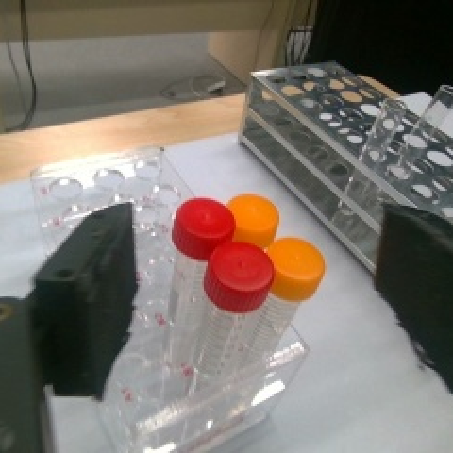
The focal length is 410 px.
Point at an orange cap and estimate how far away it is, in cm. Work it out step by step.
Location: (299, 265)
Edge pixels: (294, 239), (300, 301)
Size in pixels = sqrt((300 - 294)^2 + (301 - 239)^2) = 62 px
Actual size ≈ 2.1 cm
Depth = focal length * actual size / size in pixels = 410 * 2.1 / 62 = 13.9 cm
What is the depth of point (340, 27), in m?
1.358
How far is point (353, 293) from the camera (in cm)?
29.0
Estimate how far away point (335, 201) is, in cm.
31.5
